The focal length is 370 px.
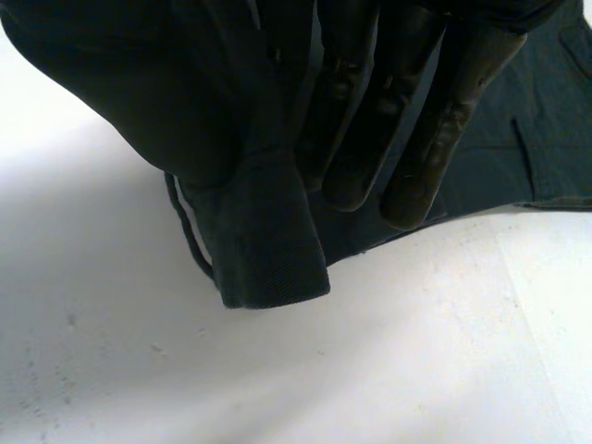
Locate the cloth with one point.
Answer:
[269,251]

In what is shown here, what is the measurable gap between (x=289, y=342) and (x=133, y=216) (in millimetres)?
84

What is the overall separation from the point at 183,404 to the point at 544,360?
0.692ft

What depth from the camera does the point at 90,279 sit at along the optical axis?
13.4cm

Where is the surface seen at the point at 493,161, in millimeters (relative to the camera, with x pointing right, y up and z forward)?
(127, 37, 230)

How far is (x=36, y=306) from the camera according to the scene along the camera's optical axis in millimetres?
127

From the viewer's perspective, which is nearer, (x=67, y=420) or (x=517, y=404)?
(x=67, y=420)

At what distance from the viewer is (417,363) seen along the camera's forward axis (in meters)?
0.182

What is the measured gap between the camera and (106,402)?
127mm

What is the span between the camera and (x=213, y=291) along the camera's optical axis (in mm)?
150

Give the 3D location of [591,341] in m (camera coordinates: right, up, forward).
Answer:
(0.199, -0.082, 0.241)

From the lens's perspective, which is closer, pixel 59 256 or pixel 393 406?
pixel 59 256

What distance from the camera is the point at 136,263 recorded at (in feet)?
0.464

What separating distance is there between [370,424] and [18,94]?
0.659 ft

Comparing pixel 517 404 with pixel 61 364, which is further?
pixel 517 404

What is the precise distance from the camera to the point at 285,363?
0.510 ft

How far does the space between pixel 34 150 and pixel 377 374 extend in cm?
17.4

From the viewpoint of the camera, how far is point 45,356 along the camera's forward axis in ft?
0.408
